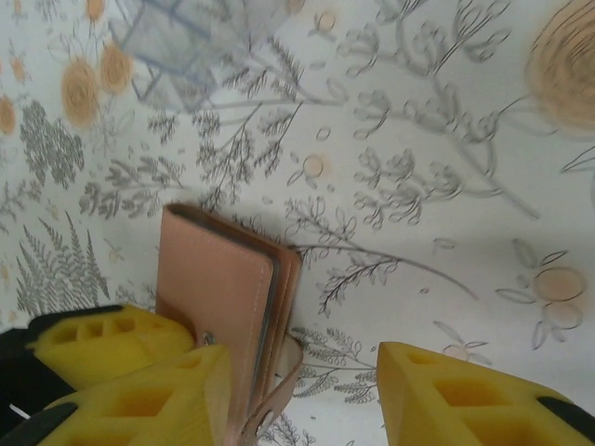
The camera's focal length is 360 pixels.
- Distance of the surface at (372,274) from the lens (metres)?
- 0.143 m.
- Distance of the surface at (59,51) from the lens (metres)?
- 0.230 m.
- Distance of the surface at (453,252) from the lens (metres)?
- 0.126 m.
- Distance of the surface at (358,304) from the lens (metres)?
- 0.148 m.
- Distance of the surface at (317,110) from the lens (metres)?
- 0.144 m.
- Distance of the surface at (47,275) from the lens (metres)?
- 0.288 m.
